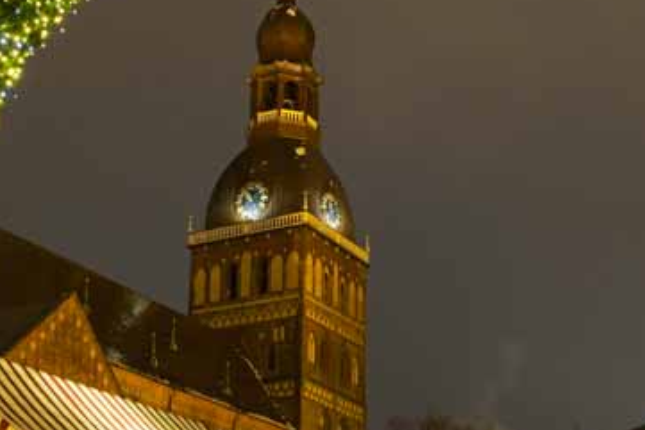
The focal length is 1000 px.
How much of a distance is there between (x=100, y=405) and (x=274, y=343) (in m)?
44.6

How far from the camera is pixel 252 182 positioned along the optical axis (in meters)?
63.9

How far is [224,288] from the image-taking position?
62399 mm

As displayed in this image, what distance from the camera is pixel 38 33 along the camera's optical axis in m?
8.61

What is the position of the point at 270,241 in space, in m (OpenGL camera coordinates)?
(-3.06, -1.70, -61.34)

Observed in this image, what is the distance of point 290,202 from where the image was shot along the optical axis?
6217cm

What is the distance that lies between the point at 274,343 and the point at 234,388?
404 inches

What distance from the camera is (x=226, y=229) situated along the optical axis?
6345cm

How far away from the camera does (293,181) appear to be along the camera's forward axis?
206ft

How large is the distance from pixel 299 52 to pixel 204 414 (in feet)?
105

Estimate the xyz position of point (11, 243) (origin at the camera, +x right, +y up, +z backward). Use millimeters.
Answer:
(-12541, -1239, -41980)

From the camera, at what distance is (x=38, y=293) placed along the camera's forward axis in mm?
40972

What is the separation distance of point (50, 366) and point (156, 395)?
67.7 ft

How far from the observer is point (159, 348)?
147 feet

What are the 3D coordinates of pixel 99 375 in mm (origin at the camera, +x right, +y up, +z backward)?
(-4790, -3506, -21947)

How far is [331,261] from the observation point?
6241cm

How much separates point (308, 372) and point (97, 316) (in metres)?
17.4

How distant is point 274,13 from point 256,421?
33.2m
